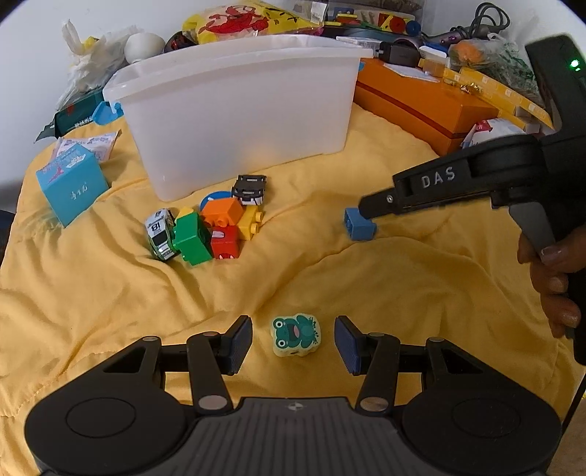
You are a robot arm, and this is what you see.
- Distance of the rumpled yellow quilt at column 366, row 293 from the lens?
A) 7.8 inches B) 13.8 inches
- A
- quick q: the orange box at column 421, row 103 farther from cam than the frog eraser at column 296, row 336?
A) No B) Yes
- B
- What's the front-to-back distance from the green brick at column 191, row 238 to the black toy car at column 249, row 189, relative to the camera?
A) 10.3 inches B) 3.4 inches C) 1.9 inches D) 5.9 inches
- C
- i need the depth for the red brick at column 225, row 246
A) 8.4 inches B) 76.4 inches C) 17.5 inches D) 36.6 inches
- A
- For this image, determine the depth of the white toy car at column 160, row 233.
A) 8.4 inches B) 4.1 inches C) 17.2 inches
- A
